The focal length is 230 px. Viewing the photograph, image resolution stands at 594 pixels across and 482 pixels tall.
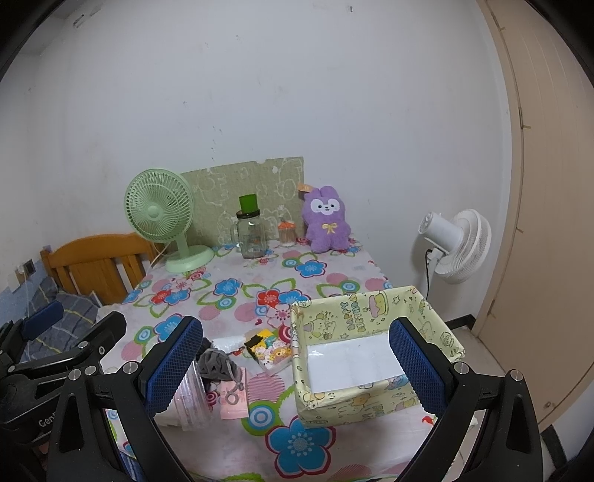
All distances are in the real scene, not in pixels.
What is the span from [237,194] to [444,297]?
1.106m

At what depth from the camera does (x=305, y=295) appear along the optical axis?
19.36 inches

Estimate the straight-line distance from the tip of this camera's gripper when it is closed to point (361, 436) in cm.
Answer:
21.5

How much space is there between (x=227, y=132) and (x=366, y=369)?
745 mm

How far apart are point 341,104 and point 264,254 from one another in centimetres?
56.1

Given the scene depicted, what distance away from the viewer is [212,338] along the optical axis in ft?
1.270

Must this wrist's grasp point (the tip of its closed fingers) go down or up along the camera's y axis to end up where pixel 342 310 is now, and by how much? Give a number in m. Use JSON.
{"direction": "down", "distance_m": 0.045}

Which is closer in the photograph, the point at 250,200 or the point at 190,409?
the point at 190,409

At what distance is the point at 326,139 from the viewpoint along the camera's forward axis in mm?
682

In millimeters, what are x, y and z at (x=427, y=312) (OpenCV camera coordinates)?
(183, 81, 272)

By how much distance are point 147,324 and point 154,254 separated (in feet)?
1.393

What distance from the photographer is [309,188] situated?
0.729 metres

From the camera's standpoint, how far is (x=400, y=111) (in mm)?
640

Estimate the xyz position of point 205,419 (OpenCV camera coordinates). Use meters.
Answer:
(-0.121, 0.222, 0.230)

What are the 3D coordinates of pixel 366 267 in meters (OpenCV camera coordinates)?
(0.189, 0.034, 0.582)

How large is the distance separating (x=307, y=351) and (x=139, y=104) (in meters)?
0.941

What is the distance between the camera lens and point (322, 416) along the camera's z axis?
19.1 centimetres

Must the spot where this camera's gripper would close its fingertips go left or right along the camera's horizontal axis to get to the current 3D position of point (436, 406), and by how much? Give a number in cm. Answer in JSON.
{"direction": "right", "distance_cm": 4.9}

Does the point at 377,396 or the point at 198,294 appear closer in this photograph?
the point at 377,396

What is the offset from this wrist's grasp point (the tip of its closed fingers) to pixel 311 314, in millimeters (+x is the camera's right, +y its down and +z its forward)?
(22, 50, 190)

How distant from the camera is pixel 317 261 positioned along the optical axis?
633 millimetres

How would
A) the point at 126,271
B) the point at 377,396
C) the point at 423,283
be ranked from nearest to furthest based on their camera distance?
the point at 377,396 < the point at 126,271 < the point at 423,283

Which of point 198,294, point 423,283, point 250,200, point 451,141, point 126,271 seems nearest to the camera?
point 198,294

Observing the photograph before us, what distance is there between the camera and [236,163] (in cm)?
69.6

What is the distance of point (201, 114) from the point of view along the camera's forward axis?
2.004 ft

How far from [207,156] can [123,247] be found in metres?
0.507

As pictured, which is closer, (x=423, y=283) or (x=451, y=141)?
(x=451, y=141)
